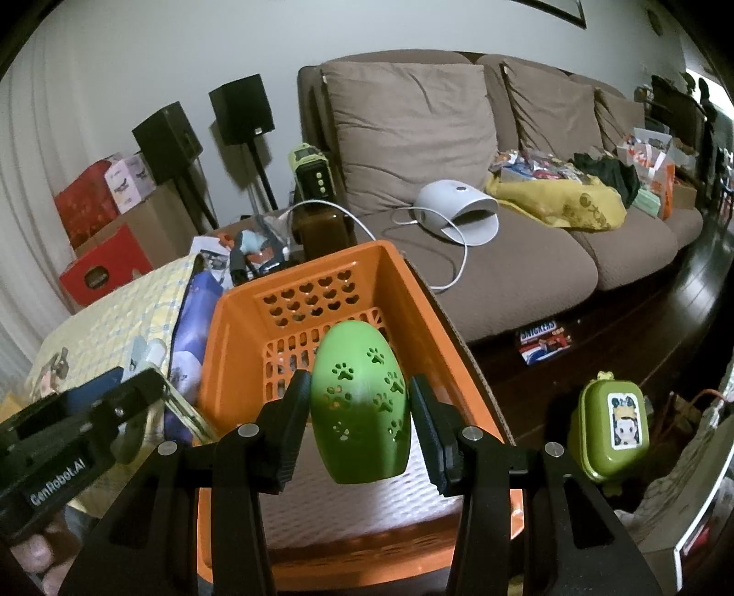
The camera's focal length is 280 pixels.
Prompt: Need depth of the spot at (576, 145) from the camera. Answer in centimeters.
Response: 72.2 centimetres.

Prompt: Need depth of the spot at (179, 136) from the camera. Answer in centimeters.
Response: 60.1 centimetres.

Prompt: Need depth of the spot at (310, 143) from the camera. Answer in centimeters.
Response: 93.5 centimetres.

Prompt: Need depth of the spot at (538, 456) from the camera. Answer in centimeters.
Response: 6.4 centimetres.

